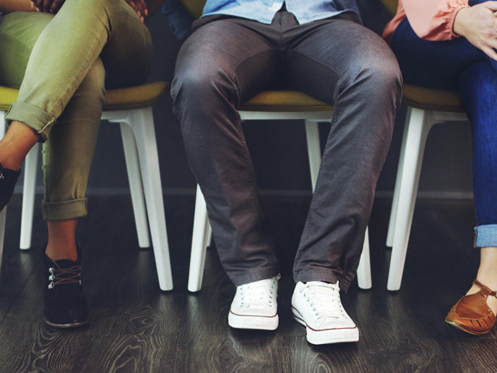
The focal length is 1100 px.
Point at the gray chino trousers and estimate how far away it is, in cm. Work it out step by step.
Position in the image: (345, 154)
Edge pixels: (277, 13), (301, 279)
Apparent size = sqrt((301 - 277)^2 + (279 - 13)^2) = 267 px
Real size: about 57.5 cm
Distance from the camera = focal length * real size / apparent size = 1100 * 57.5 / 267 = 236.9 cm
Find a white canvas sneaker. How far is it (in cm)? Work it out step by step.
Position in the image: (322, 313)
Edge pixels: (297, 282), (347, 341)
Apparent size = sqrt((347 - 297)^2 + (341 - 282)^2) = 77 px
Real size: about 16.3 cm
Distance from the camera = focal length * real size / apparent size = 1100 * 16.3 / 77 = 232.9 cm
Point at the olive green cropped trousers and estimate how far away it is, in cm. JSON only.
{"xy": [70, 82], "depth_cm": 226.7}
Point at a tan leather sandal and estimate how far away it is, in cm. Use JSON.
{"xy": [475, 310], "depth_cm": 235.3}
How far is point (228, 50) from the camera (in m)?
2.355
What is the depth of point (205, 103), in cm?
230.0
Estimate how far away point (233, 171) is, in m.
2.366
